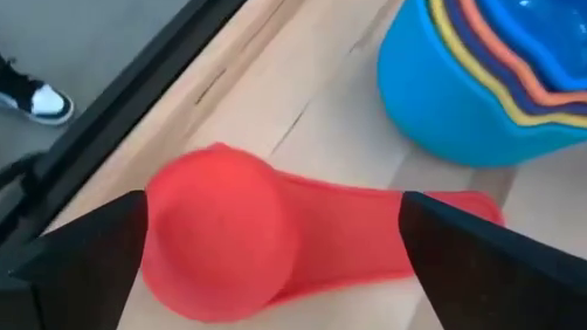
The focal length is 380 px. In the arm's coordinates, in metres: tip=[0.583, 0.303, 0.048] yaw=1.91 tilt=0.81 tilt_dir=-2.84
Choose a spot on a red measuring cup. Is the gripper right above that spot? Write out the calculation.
Red measuring cup: at (248, 241)
Going straight down, the gripper lands at: (278, 209)
Gap right in the image ≈ -0.009 m
Gap up in the image ≈ -0.008 m
Image right, in the arm's axes = (cos(yaw), sin(yaw)) = (cos(1.91), sin(1.91)) = (-0.333, 0.943)
Image up, in the arm's axes = (-sin(yaw), cos(yaw)) = (-0.943, -0.333)
Move = gap right × image right + gap up × image up = -0.009 × (-0.333, 0.943) + (-0.008) × (-0.943, -0.333) = (0.011, -0.006) m
New position = tip + move = (0.583, 0.303) + (0.011, -0.006) = (0.594, 0.297) m
Length of the move = √(0.011² + (-0.006)²) = 0.013 m
Lined up (within 0.02 m)? 0.013 < 0.02, so yes
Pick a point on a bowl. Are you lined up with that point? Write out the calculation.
Bowl: at (212, 228)
Going straight down, the gripper lands at: (278, 209)
Gap right in the image ≈ -0.019 m
Gap up in the image ≈ -0.005 m
Image right, in the arm's axes = (cos(yaw), sin(yaw)) = (cos(1.91), sin(1.91)) = (-0.333, 0.943)
Image up, in the arm's axes = (-sin(yaw), cos(yaw)) = (-0.943, -0.333)
Move = gap right × image right + gap up × image up = -0.019 × (-0.333, 0.943) + (-0.005) × (-0.943, -0.333) = (0.011, -0.016) m
New position = tip + move = (0.583, 0.303) + (0.011, -0.016) = (0.594, 0.287) m
Length of the move = √(0.011² + (-0.016)²) = 0.019 m
Lined up (within 0.02 m)? 0.019 < 0.02, so yes
